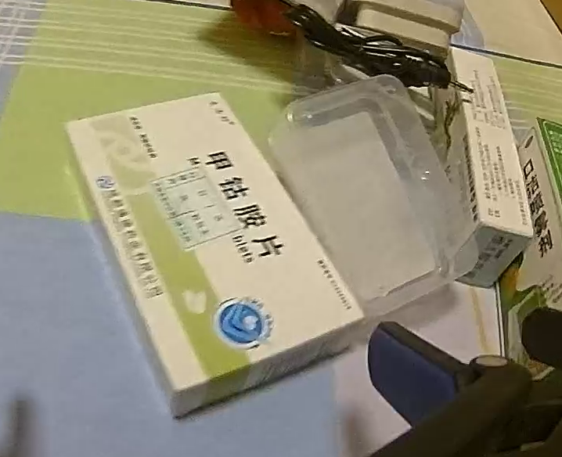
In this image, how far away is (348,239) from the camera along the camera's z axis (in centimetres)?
22.9

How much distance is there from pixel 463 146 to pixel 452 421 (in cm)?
19.1

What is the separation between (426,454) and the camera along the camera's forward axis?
7.4 cm

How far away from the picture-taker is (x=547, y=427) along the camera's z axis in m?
0.089

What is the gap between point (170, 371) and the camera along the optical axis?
0.172 metres

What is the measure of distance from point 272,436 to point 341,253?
0.240ft

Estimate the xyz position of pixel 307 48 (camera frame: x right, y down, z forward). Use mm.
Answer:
(17, -103, 328)

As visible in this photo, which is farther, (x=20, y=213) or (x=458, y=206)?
(x=458, y=206)

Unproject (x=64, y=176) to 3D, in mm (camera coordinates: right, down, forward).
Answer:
(-92, -22, 236)

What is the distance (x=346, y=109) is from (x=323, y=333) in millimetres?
102

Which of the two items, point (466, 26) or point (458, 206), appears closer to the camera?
point (458, 206)

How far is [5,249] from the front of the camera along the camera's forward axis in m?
0.209

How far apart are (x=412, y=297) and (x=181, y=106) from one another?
125 mm

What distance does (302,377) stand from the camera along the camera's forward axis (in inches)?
8.23

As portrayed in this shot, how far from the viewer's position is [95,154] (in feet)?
0.701

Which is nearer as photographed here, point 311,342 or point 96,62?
point 311,342

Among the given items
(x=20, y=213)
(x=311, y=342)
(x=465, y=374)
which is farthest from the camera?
(x=20, y=213)

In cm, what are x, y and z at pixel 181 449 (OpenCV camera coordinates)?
(-3.1, 7.4, 18.3)

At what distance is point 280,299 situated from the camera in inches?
7.73

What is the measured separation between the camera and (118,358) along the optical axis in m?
0.196

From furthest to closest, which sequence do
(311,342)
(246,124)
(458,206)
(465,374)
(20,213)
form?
(246,124), (458,206), (20,213), (311,342), (465,374)

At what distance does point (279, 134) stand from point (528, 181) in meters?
0.112
